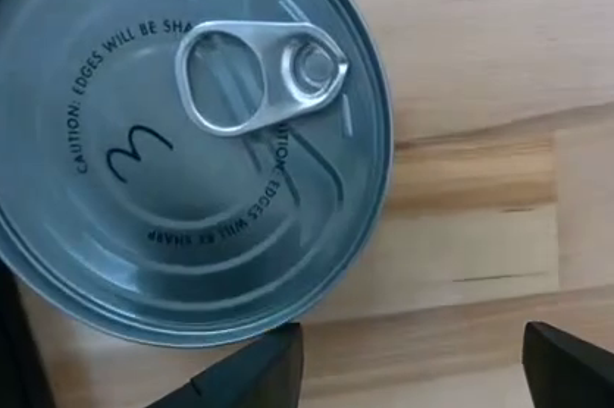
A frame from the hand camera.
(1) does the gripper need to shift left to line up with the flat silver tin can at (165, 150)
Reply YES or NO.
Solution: YES
